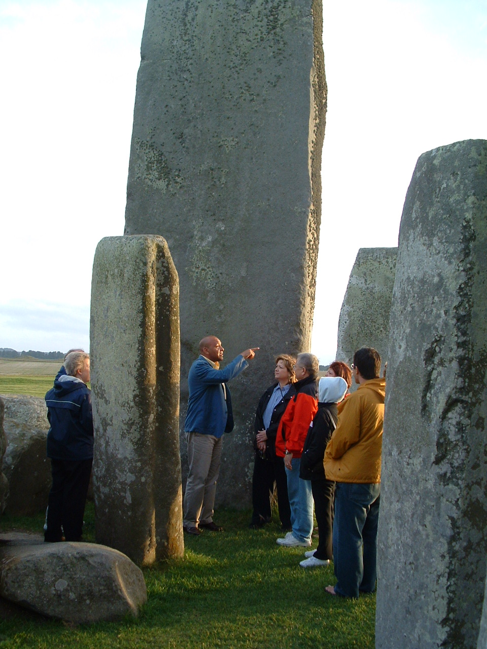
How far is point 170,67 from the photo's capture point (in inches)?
250

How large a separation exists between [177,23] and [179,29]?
0.08m

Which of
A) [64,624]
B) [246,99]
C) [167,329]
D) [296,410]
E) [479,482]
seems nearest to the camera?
[479,482]

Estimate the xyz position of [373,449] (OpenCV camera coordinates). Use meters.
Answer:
(0.72, 0.70, 3.65)

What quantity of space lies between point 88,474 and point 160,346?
3.39ft

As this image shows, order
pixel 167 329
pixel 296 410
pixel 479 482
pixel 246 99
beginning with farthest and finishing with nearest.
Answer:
pixel 246 99 → pixel 296 410 → pixel 167 329 → pixel 479 482

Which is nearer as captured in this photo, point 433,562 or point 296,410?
point 433,562

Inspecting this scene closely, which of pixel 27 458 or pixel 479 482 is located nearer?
pixel 479 482

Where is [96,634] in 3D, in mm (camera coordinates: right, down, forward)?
(-693, 1464, 3094)

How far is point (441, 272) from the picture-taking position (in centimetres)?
224

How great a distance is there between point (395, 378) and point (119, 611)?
1925mm

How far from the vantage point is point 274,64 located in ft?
20.1

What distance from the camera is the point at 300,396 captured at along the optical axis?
16.2 ft

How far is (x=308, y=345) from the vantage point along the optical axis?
609 cm

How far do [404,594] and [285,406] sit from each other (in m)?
3.15

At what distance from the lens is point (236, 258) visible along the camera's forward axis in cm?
610

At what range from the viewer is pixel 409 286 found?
2.36 meters

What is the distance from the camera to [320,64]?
20.7ft

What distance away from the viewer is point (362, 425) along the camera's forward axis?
3645 mm

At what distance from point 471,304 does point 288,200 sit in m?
3.99

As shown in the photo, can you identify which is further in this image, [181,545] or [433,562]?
[181,545]

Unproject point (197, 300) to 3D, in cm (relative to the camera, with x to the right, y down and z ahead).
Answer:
(-44, -23, 616)

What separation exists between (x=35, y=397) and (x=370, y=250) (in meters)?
4.38
